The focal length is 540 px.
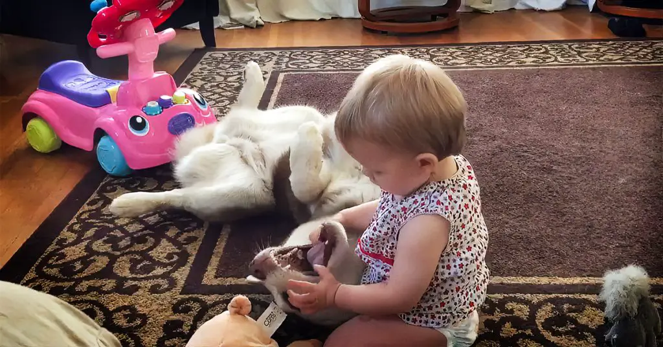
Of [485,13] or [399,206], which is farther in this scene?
[485,13]

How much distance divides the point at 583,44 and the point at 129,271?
8.49 feet

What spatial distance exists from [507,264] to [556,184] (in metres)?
0.44

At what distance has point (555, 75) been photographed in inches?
95.0

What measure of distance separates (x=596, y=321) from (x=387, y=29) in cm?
252

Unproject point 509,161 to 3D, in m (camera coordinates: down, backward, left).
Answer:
(-0.04, -1.69, -0.56)

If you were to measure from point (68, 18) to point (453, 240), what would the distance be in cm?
231

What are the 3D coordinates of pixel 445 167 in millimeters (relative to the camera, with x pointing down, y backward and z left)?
(-9, -875, -186)

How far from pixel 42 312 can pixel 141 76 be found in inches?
45.2

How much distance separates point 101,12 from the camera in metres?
1.51

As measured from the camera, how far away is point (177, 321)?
110 cm

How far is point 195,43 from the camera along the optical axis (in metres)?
3.21

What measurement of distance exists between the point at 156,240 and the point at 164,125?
0.44m

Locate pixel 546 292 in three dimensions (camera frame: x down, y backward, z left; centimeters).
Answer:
(26, -115, -46)

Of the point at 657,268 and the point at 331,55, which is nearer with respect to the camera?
the point at 657,268

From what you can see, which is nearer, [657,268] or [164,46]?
[657,268]

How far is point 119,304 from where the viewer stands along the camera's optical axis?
1.15m

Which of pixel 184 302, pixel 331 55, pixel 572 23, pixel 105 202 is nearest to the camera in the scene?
pixel 184 302

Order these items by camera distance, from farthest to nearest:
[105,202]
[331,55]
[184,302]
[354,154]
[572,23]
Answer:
[572,23] > [331,55] > [105,202] > [184,302] > [354,154]

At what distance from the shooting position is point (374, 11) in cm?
372

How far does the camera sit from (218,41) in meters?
3.25

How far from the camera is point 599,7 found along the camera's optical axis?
3342 mm

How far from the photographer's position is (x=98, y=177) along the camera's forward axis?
1.71m
